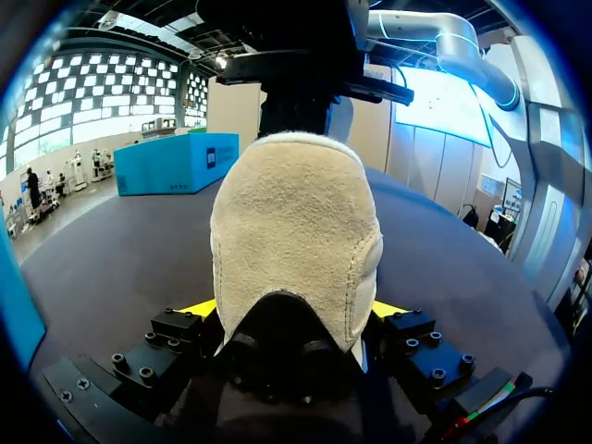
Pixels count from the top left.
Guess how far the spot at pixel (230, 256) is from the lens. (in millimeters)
75
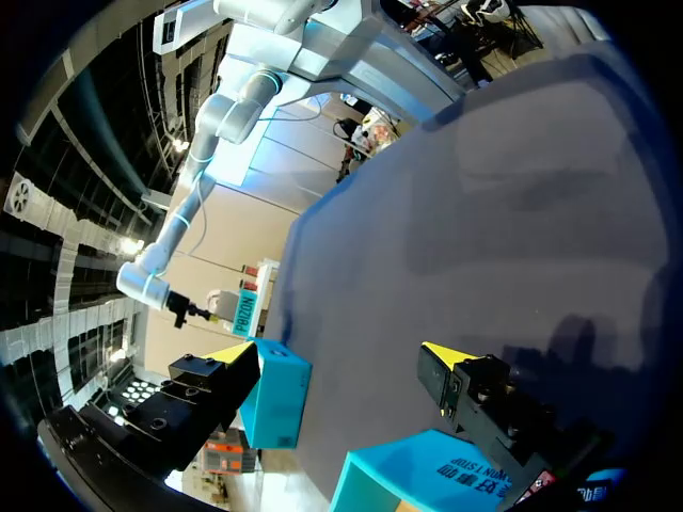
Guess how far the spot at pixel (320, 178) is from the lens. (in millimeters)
2713
